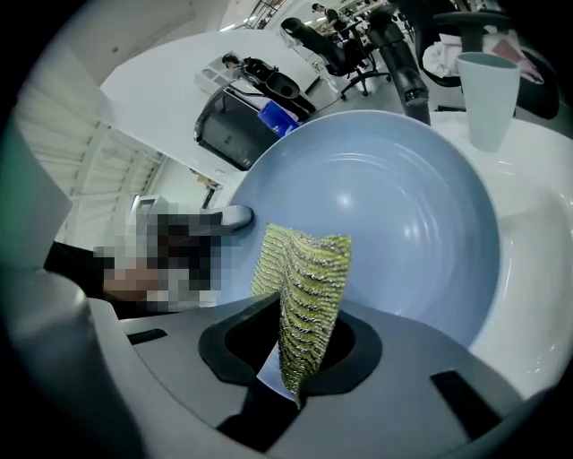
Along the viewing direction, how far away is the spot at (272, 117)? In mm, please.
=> approximately 247 mm
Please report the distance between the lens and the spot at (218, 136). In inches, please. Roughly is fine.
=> approximately 40 in
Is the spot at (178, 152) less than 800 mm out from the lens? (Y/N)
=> N
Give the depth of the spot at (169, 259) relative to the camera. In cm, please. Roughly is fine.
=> approximately 13 cm
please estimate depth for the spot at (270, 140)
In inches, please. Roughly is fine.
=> approximately 45 in
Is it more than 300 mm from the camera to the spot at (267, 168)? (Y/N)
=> N
